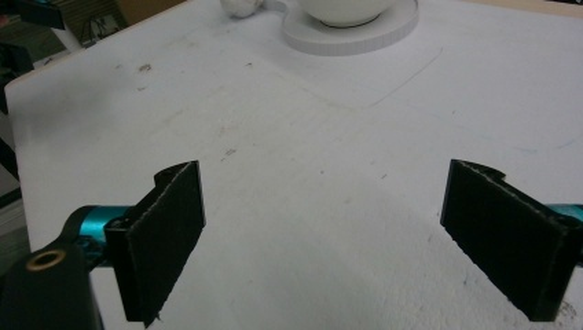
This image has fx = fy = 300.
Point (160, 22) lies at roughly 51.5 cm from the camera.
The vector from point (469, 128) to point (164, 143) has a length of 25.8 cm.
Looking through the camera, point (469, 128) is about 22.0 cm away.
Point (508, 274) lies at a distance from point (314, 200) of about 13.4 cm.
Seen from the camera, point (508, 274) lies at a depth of 7.6 cm.
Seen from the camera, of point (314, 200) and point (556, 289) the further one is point (314, 200).
